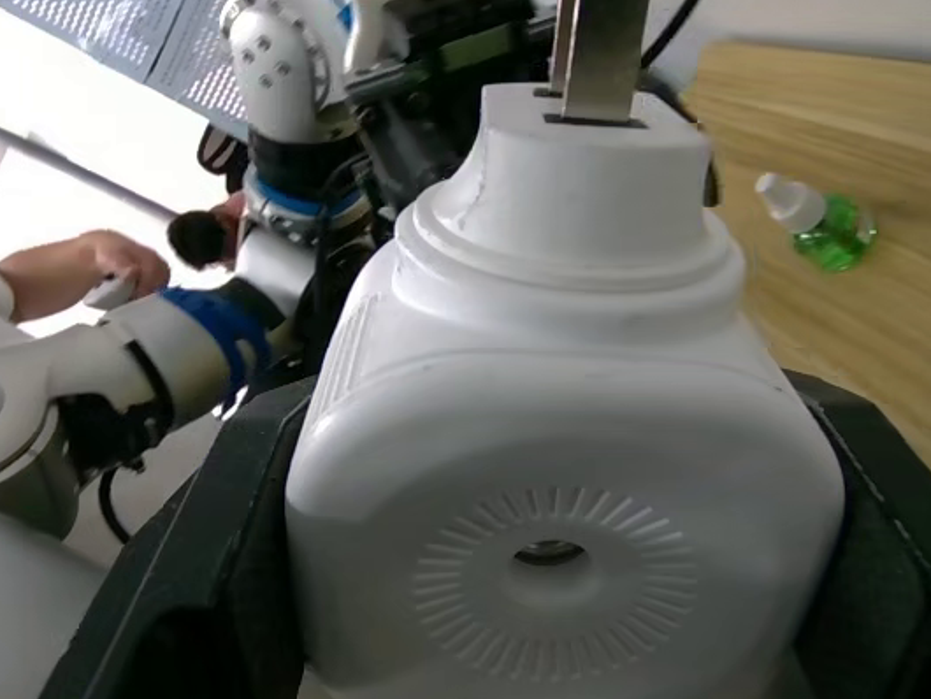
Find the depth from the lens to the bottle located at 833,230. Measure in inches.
17.8 in
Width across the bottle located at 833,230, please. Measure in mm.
37 mm
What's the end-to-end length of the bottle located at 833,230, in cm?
8.6 cm
